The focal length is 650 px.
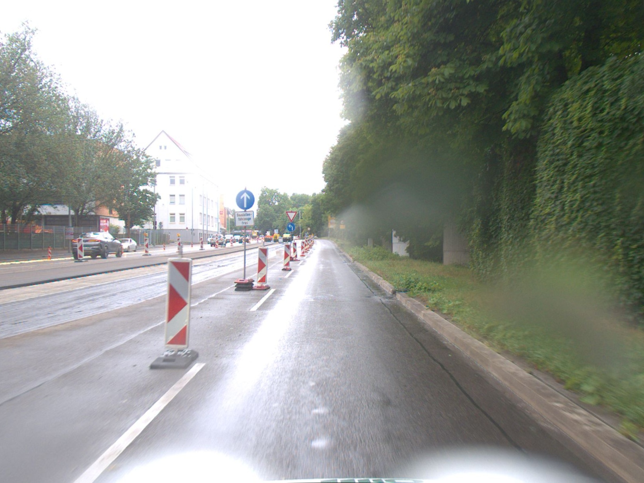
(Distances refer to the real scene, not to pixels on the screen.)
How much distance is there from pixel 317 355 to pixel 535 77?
658 centimetres

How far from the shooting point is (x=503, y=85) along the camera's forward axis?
631 inches

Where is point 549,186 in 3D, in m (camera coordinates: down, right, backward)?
(-0.97, 4.21, -11.91)

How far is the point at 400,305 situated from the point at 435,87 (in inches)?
202

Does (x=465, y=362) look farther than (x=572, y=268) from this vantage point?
No

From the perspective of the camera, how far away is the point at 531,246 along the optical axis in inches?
604

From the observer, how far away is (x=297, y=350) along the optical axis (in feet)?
30.4

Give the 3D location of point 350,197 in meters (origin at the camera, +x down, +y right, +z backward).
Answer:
(-4.54, 3.12, -69.66)

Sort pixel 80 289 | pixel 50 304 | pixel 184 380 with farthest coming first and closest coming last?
1. pixel 80 289
2. pixel 50 304
3. pixel 184 380

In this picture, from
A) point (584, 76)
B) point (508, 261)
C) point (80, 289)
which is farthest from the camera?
point (80, 289)

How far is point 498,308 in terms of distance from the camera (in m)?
13.0

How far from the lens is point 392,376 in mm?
7461

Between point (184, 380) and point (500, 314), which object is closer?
point (184, 380)

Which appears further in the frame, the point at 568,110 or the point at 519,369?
the point at 568,110

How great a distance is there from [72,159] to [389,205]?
916 inches

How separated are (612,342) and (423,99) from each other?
8567mm

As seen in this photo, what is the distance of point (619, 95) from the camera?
389 inches

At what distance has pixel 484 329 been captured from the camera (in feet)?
31.8

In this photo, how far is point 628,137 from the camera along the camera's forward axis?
10.0 m

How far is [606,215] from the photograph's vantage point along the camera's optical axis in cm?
1024

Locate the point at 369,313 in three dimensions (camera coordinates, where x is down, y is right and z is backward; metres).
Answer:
(1.48, 1.01, -13.90)

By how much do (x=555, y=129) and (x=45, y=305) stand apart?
11.7 meters

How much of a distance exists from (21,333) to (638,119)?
10.4 metres
